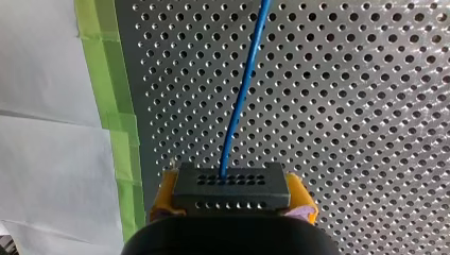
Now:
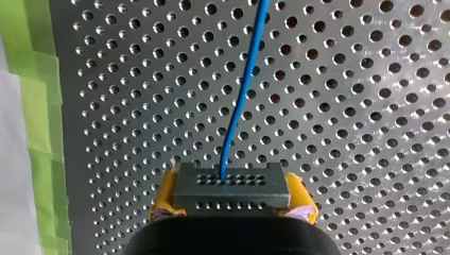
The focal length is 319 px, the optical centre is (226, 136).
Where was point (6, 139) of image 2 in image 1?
[99, 174]
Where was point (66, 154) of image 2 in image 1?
[143, 180]
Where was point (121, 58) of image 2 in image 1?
[178, 110]
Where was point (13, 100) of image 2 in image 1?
[104, 147]
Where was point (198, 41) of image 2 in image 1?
[229, 93]
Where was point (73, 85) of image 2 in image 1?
[147, 132]
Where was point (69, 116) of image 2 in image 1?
[144, 153]
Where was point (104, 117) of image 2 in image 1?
[169, 150]
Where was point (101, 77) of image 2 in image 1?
[165, 124]
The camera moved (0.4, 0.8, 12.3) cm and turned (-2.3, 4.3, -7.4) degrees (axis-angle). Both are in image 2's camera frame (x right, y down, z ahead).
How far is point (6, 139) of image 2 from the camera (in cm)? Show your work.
Match in image 1: (99, 174)
Lens distortion: small
Without the rotation = (99, 174) rotated by (2.3, -4.3, 7.4) degrees = (68, 143)
Shift in x = 68 − 6 = 62 px
Pixels from centre = 68 − 226 = -158 px
Depth = (focal length × move right − pixels from centre × move ahead) ÷ shift = (319 × 0.4 − (-158) × 12.3) ÷ 62 = (127.6 − (-1943.4)) ÷ 62 = 2071 ÷ 62 = 33.4 cm
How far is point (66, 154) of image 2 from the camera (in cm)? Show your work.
Match in image 1: (143, 180)
Lens distortion: small
Without the rotation = (143, 180) rotated by (2.3, -4.3, 7.4) degrees = (113, 155)
Shift in x = 113 − 66 = 47 px
Pixels from centre = 113 − 226 = -113 px
Depth = (focal length × move right − pixels from centre × move ahead) ÷ shift = (319 × 0.4 − (-113) × 12.3) ÷ 47 = (127.6 − (-1389.9)) ÷ 47 = 1517.5 ÷ 47 = 32.3 cm
